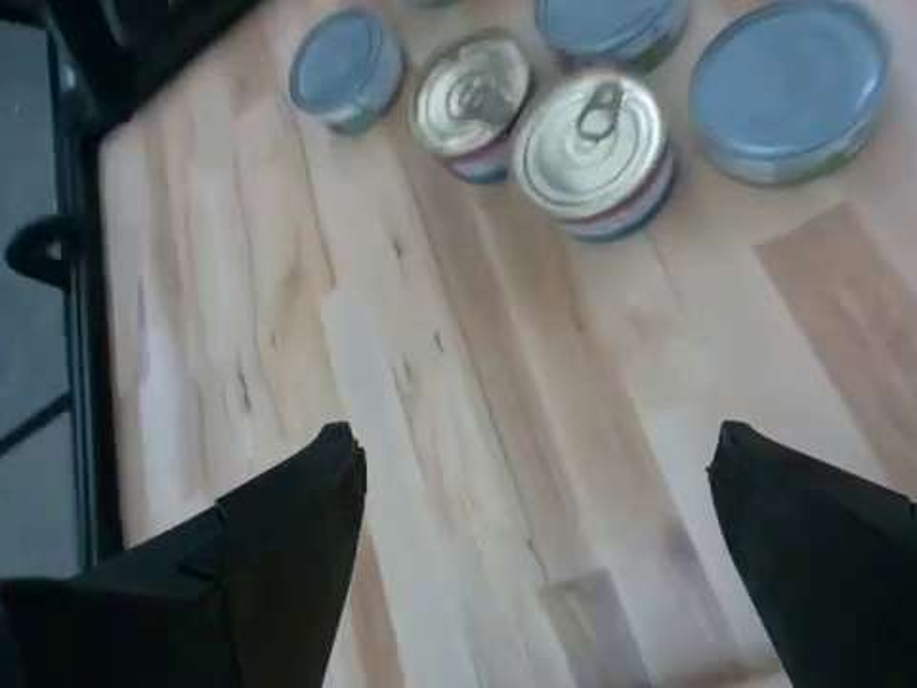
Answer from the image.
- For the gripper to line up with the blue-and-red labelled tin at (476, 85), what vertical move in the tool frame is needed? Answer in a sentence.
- Shift 78mm up to line up.
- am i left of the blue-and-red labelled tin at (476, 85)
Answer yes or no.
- No.
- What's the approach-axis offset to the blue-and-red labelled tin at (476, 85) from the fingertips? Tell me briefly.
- 305mm or so.
